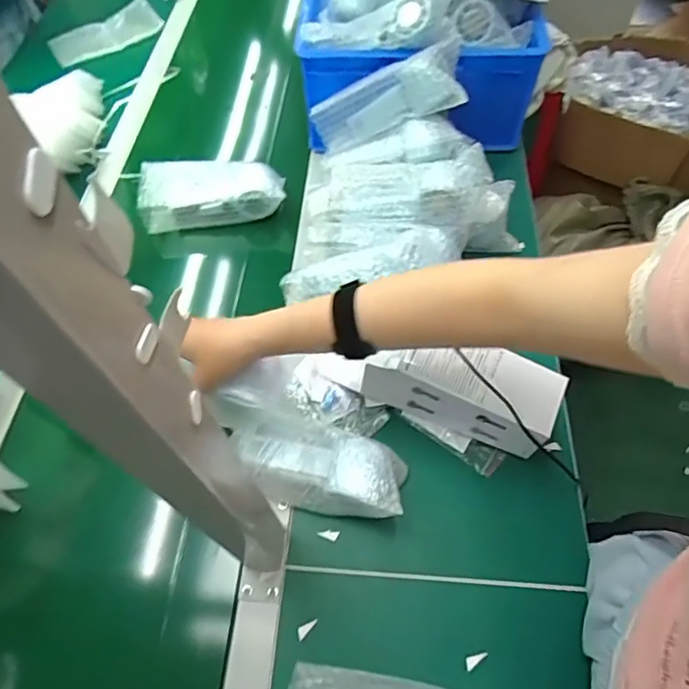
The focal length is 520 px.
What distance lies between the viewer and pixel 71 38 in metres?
1.024

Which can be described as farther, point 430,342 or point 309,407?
point 309,407

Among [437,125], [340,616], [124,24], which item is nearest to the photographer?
[340,616]

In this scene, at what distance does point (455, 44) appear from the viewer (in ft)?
2.196

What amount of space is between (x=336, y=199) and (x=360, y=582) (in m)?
0.454

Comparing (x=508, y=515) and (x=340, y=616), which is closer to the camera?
(x=340, y=616)

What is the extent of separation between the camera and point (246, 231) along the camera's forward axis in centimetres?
80.3

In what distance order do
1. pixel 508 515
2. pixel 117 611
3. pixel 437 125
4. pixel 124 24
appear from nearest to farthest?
pixel 508 515, pixel 437 125, pixel 117 611, pixel 124 24

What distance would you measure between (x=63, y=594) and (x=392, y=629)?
63.7cm

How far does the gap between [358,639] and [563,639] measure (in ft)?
0.607

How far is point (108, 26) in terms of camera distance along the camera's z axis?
1.030 meters

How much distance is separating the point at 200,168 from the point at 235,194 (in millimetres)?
59

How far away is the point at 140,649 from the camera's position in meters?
0.891

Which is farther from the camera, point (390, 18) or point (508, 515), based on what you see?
point (390, 18)

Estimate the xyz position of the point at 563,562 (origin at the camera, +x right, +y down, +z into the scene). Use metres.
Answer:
(0.215, 0.215, 0.510)

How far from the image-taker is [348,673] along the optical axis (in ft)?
1.500

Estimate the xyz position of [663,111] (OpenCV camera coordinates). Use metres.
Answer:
(0.853, -0.623, 1.384)

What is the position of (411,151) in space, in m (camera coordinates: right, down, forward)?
(0.090, -0.259, 0.695)

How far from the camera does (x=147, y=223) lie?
743 mm

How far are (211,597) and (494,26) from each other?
1079 millimetres

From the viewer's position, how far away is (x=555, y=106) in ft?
4.249

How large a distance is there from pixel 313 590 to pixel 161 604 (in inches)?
23.37

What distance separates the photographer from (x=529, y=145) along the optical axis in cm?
137.0
